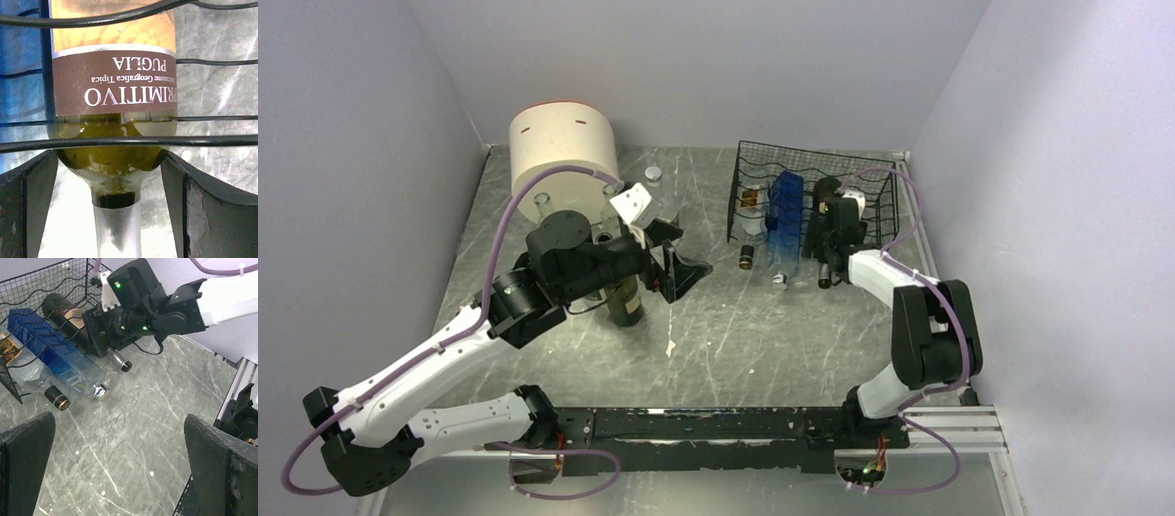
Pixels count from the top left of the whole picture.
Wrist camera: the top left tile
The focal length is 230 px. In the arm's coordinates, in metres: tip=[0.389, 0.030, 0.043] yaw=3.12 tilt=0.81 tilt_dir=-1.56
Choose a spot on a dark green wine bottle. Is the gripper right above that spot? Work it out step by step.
Dark green wine bottle: pixel (114, 80)
Going straight down, the gripper lands at: (109, 157)
Error right in the picture: about 0.006 m
Error up in the picture: about 0.042 m
Picture right, in the arm's axes = (cos(yaw), sin(yaw)) = (cos(3.12), sin(3.12)) = (-1.000, 0.022)
Picture up, in the arm's axes = (-sin(yaw), cos(yaw)) = (-0.022, -1.000)
Move = error right * picture right + error up * picture up = 0.006 * (-1.000, 0.022) + 0.042 * (-0.022, -1.000) = (-0.007, -0.042) m
Goal = tip + move = (0.389, 0.030) + (-0.007, -0.042) = (0.382, -0.012) m
Distance to move = sqrt((-0.007)^2 + (-0.042)^2) = 0.043 m
Lined up (within 0.02 m)? 0.043 >= 0.02, so no
